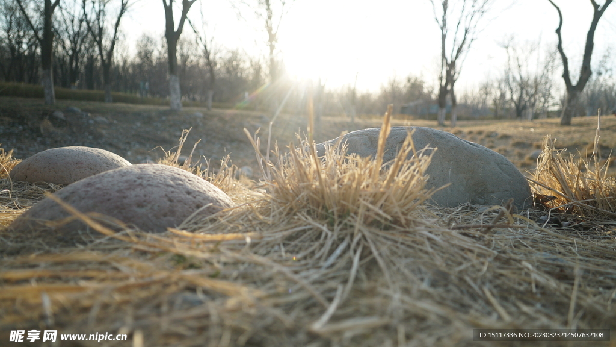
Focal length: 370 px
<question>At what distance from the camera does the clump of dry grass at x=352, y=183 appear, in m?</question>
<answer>0.647</answer>
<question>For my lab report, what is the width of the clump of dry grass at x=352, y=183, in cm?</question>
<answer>28.6</answer>
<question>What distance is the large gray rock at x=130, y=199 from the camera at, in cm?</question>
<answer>66.7</answer>
